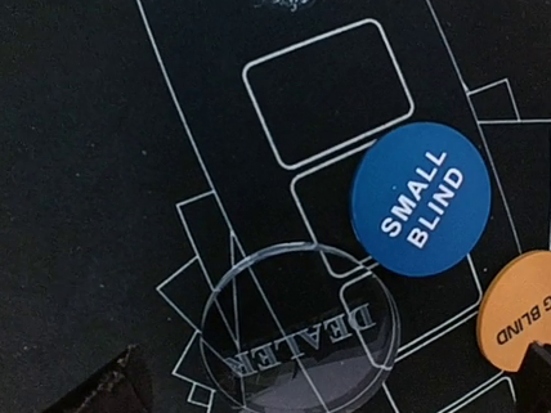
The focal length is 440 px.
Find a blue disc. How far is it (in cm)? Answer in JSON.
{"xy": [421, 193], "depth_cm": 13.2}
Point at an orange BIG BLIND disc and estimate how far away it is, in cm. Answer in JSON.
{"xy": [533, 297], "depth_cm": 14.4}
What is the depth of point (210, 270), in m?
0.120
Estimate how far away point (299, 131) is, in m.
0.127
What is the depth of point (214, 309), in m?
0.120
